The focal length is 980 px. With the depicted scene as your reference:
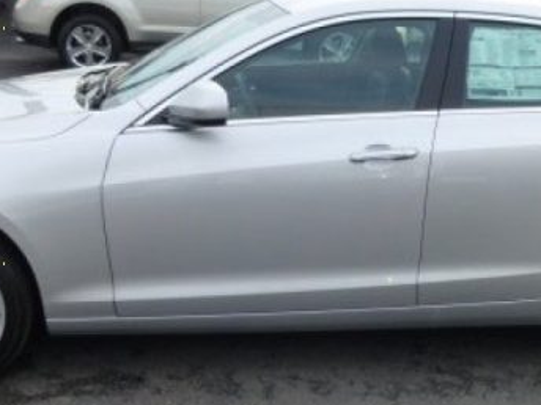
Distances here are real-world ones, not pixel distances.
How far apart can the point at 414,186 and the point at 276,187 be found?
0.54 m

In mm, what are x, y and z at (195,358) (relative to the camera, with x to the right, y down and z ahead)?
(-320, 672, 4241)

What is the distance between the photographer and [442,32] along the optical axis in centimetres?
394

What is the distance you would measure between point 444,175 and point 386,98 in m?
0.39

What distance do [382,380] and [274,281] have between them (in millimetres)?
674

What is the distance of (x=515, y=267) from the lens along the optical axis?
393 centimetres

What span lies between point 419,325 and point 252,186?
0.93m

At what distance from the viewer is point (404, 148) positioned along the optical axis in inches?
148

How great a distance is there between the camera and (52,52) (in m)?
12.9

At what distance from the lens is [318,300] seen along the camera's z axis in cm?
389

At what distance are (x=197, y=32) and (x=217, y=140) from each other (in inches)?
44.7

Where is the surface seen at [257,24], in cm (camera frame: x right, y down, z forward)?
(-5, -75, 410)

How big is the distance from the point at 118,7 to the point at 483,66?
7.77 metres

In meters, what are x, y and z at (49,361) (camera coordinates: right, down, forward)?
(-0.93, 0.67, 4.19)

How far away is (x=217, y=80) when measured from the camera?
384 cm

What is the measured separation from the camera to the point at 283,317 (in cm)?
391

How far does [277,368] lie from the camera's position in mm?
4180

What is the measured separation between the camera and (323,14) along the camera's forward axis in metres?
3.93
